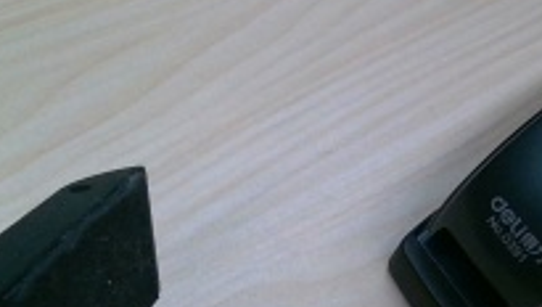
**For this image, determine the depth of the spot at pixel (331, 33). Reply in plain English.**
As far as I can tell, the spot at pixel (331, 33) is 243 millimetres from the camera.

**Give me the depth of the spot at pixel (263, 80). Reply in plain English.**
The image puts the spot at pixel (263, 80) at a depth of 228 millimetres.

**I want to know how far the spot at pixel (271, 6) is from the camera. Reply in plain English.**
The camera depth at the spot at pixel (271, 6) is 251 millimetres.

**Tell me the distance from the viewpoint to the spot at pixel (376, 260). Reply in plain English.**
Along the camera's viewing axis, the spot at pixel (376, 260) is 186 millimetres out.

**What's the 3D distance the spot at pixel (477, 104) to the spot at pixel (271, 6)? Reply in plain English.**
The estimated distance from the spot at pixel (271, 6) to the spot at pixel (477, 104) is 96 millimetres.

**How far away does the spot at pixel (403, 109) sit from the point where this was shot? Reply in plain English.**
The spot at pixel (403, 109) sits 222 millimetres from the camera.

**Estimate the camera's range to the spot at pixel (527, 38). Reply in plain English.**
In camera coordinates, the spot at pixel (527, 38) has a depth of 247 millimetres.

